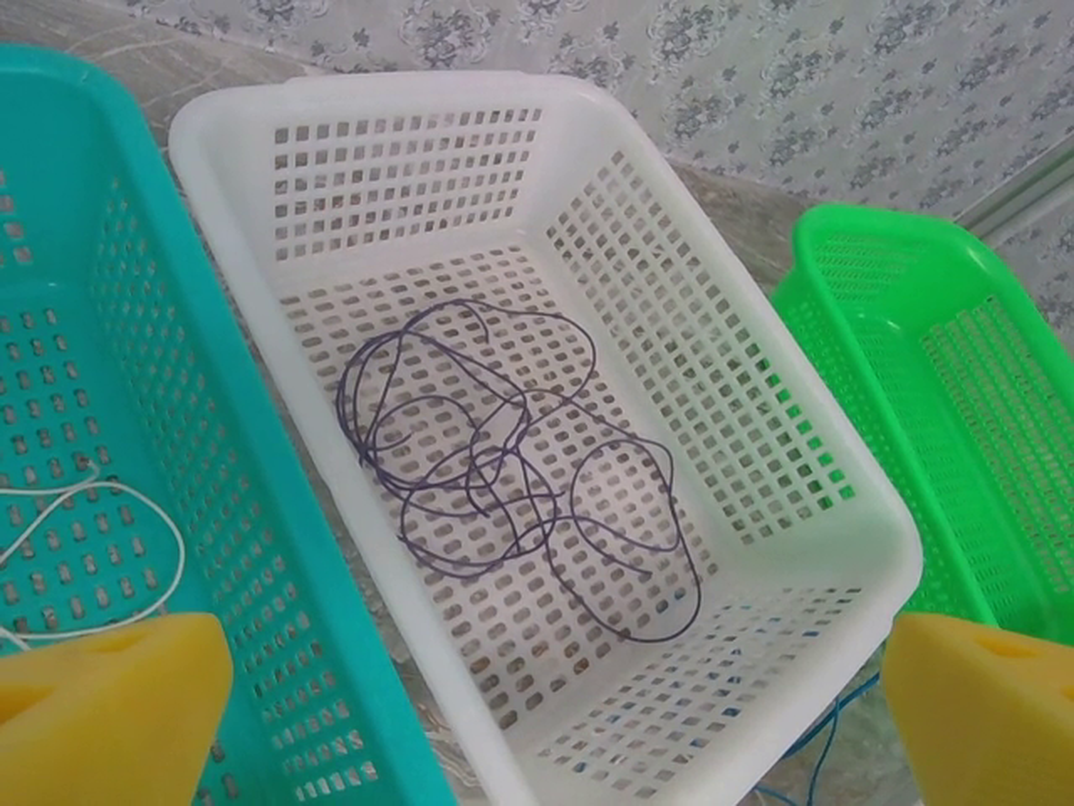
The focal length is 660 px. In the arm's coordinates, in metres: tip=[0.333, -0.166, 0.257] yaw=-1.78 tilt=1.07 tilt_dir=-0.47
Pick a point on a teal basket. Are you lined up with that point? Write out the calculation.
Teal basket: at (128, 373)
Spot straight below the gripper: (357, 738)
Gap right in the picture ≈ -0.113 m
Gap up in the picture ≈ 0.147 m
Picture right, in the arm's axes = (cos(yaw), sin(yaw)) = (cos(-1.78), sin(-1.78)) = (-0.208, -0.978)
Picture up, in the arm's axes = (-sin(yaw), cos(yaw)) = (0.978, -0.208)
Move = gap right × picture right + gap up × picture up = -0.113 × (-0.208, -0.978) + 0.147 × (0.978, -0.208) = (0.167, 0.080) m
New position = tip + move = (0.333, -0.166) + (0.167, 0.080) = (0.500, -0.086) m
Distance to move = √(0.167² + 0.080²) = 0.185 m
Lined up (within 0.02 m)? 0.185 ≥ 0.02, so no
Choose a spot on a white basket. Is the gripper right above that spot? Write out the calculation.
White basket: at (359, 200)
Spot straight below the gripper: (357, 738)
Gap right in the picture ≈ -0.034 m
Gap up in the picture ≈ 0.266 m
Picture right, in the arm's axes = (cos(yaw), sin(yaw)) = (cos(-1.78), sin(-1.78)) = (-0.208, -0.978)
Picture up, in the arm's axes = (-sin(yaw), cos(yaw)) = (0.978, -0.208)
Move = gap right × picture right + gap up × picture up = -0.034 × (-0.208, -0.978) + 0.266 × (0.978, -0.208) = (0.267, -0.022) m
New position = tip + move = (0.333, -0.166) + (0.267, -0.022) = (0.600, -0.188) m
Distance to move = √(0.267² + (-0.022)²) = 0.268 m
Lined up (within 0.02 m)? 0.268 ≥ 0.02, so no
